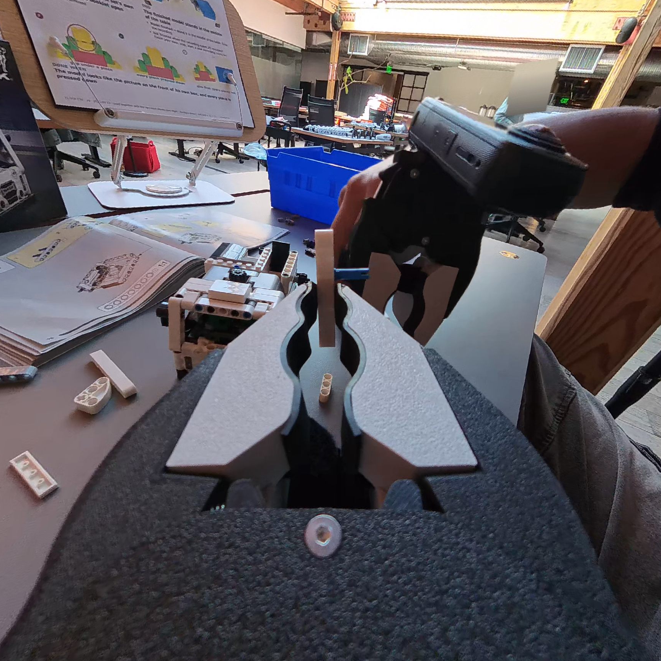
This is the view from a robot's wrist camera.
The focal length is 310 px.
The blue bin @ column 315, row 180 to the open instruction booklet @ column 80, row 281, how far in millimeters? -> About 383 mm.
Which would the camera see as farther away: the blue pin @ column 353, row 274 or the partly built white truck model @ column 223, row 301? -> The partly built white truck model.
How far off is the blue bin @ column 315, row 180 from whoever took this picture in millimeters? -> About 530 mm.
